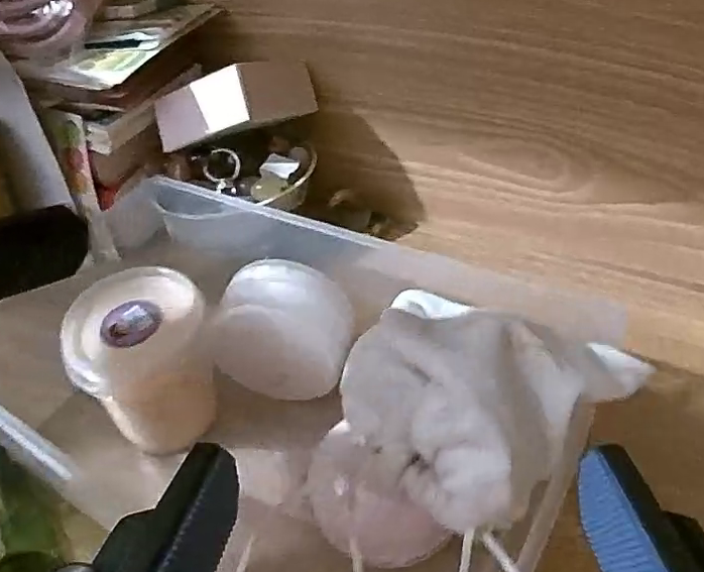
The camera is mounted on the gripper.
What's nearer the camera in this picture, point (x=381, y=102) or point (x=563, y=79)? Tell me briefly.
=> Closer: point (x=563, y=79)
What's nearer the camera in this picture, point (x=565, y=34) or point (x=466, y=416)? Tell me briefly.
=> Closer: point (x=466, y=416)
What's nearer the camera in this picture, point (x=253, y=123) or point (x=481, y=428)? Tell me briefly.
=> Closer: point (x=481, y=428)
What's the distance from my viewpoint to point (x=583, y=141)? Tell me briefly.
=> 325 mm from the camera.
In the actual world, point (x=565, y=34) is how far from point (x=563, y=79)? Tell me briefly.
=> Around 25 mm.
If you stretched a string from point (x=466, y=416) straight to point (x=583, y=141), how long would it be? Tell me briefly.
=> approx 223 mm
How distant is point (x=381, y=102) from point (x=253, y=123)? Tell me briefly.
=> approx 80 mm
